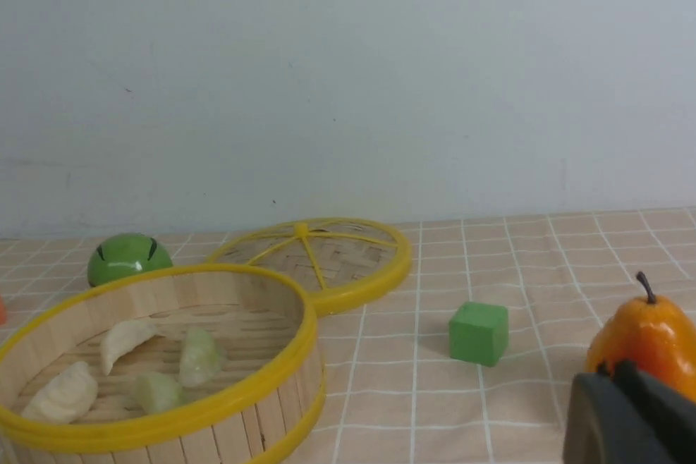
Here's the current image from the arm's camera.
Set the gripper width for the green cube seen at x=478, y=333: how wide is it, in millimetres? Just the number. 48
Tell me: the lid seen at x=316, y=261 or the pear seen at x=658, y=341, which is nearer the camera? pear
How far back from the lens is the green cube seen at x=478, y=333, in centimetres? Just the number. 47.4
